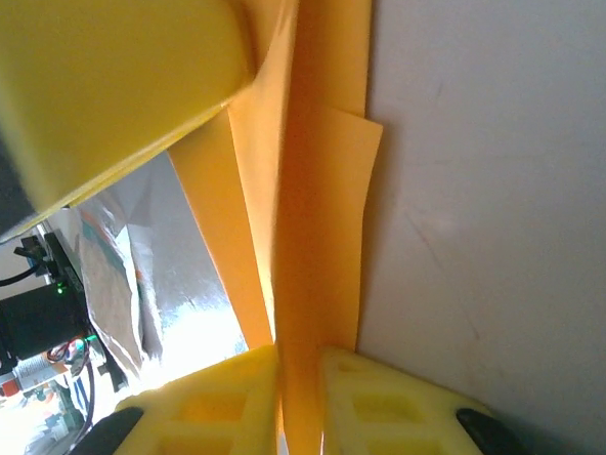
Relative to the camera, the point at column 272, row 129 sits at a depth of 7 cm.
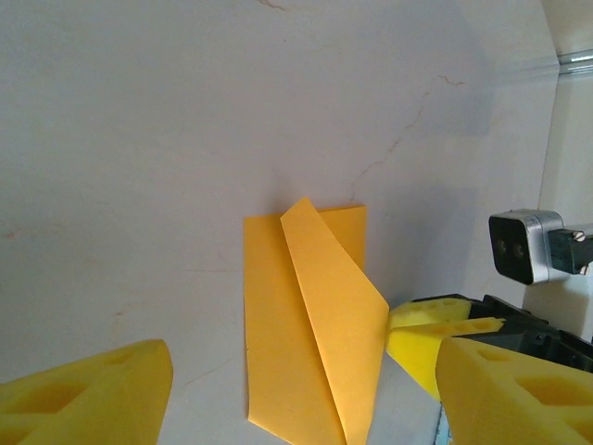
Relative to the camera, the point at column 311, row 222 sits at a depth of 18 cm.
